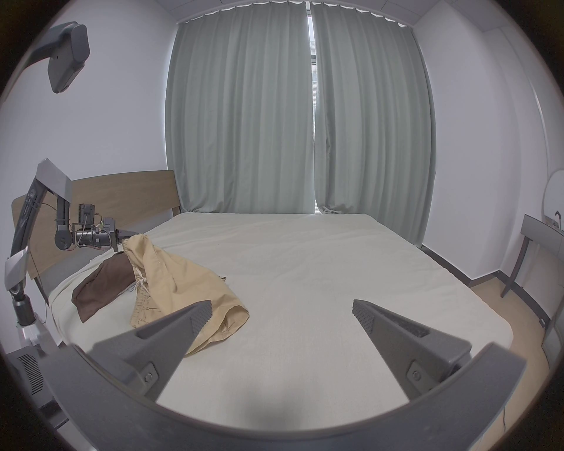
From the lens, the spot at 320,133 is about 120 cm away.
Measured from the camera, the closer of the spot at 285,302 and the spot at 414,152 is the spot at 285,302.
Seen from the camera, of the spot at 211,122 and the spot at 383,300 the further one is the spot at 211,122.
